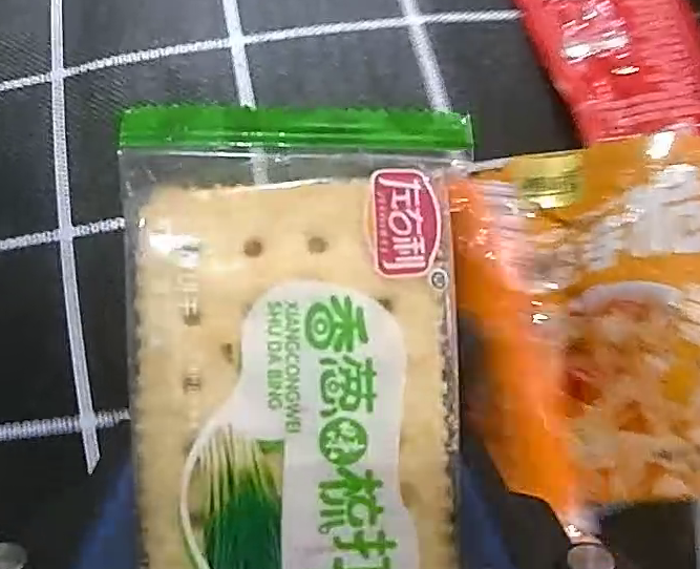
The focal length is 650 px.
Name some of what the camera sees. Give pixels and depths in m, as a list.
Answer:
- green-trimmed scallion cracker packet (294, 424): 0.098 m

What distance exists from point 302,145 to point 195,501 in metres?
0.060

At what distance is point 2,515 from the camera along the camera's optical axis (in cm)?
11.5

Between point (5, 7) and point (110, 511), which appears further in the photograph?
point (5, 7)

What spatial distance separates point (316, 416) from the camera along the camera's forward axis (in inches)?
3.89

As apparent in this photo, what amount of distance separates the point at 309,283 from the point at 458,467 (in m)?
0.038

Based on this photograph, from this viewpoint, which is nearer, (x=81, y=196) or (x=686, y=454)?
(x=686, y=454)

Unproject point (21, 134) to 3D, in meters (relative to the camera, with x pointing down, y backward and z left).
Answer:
(-0.035, -0.134, 0.077)

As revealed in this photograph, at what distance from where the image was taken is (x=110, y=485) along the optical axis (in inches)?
3.66

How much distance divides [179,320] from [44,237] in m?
0.052

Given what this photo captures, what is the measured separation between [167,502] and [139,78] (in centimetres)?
9.7

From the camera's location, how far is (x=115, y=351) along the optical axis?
4.97 inches

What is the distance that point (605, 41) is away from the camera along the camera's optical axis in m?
0.156

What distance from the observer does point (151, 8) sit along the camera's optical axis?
14.5cm

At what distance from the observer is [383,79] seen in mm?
147

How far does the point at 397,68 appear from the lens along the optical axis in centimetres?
14.9

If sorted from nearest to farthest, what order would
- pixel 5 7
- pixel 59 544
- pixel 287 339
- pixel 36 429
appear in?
pixel 59 544
pixel 287 339
pixel 36 429
pixel 5 7

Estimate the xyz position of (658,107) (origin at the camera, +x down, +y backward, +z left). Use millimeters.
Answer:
(-46, -154, -83)
